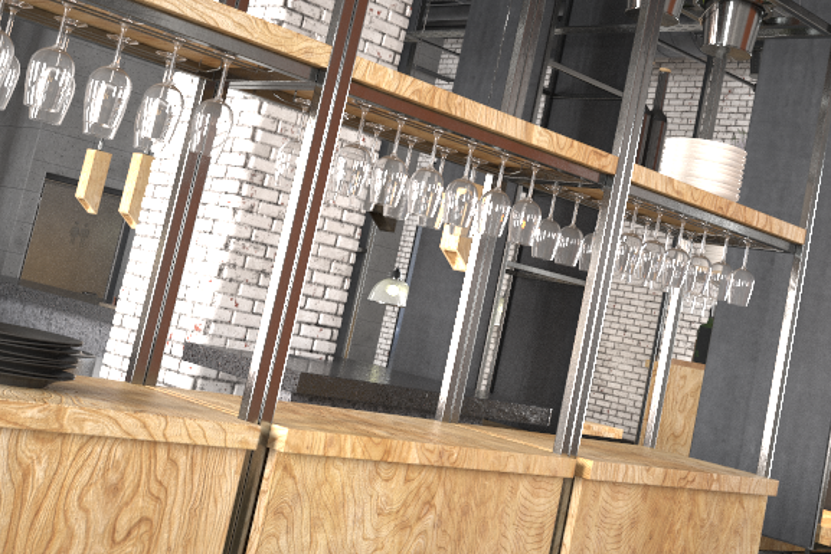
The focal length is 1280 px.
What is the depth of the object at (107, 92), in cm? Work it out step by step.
Edge pixels: (125, 31), (94, 138)
Physical span: about 29.3 cm
Apparent span = sqrt((125 - 94)^2 + (138 - 31)^2) = 111 px
Distance from the camera = focal length * physical span / apparent span = 1280 * 29.3 / 111 = 337.9 cm
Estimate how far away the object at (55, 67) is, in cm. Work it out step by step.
Edge pixels: (67, 8), (61, 123)
Physical span: about 29.6 cm
Apparent span = sqrt((67 - 61)^2 + (123 - 8)^2) = 115 px
Distance from the camera = focal length * physical span / apparent span = 1280 * 29.6 / 115 = 329.5 cm
